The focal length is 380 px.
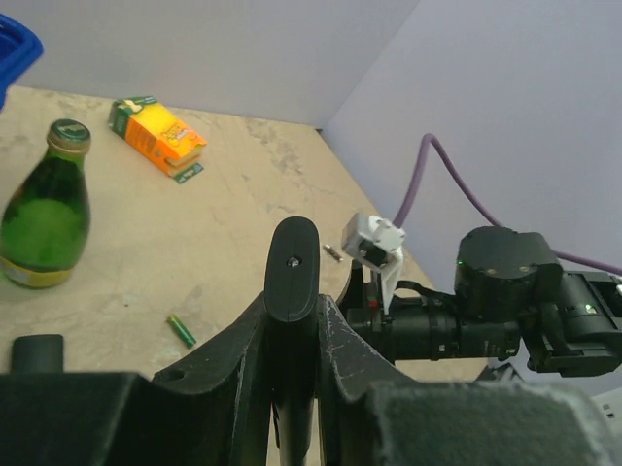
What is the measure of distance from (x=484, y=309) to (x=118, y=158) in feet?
1.685

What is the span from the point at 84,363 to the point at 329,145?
2.661 ft

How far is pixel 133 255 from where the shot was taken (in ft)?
1.508

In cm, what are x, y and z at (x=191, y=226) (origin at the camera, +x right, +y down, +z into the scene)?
(-18.0, -1.3, 54.4)

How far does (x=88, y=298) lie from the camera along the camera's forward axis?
0.397 metres

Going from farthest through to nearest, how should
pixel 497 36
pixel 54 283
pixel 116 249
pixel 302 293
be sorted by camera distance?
pixel 497 36, pixel 116 249, pixel 54 283, pixel 302 293

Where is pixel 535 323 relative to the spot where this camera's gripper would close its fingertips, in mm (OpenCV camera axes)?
(185, 47, 155)

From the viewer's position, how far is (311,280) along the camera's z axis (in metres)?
0.099

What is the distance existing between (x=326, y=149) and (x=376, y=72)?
222 millimetres

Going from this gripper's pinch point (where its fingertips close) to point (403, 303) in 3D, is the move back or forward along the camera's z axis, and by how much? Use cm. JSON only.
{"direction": "forward", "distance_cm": 19.0}

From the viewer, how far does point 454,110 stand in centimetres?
81.1

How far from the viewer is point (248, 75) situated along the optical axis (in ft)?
2.433

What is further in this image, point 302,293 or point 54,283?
point 54,283

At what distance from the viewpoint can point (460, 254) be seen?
285mm

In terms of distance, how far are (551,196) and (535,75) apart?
0.231m

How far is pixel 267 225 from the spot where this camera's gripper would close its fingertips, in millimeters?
500

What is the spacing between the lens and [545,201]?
2.353 ft

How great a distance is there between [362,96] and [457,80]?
0.243 meters

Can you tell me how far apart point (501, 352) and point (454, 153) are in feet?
1.951

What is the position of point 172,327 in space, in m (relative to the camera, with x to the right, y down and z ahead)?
(-0.165, 0.105, 0.431)

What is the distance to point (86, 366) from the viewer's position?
35.7 centimetres

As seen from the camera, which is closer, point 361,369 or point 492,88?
point 361,369

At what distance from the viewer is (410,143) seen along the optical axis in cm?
88.4

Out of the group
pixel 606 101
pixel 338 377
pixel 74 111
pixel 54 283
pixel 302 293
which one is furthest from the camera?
pixel 606 101

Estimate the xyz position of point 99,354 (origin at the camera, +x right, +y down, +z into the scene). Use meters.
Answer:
(-0.215, 0.118, 0.371)

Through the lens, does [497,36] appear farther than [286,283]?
Yes

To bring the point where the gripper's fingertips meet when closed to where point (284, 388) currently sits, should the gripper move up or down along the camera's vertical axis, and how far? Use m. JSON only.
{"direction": "down", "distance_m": 0.021}
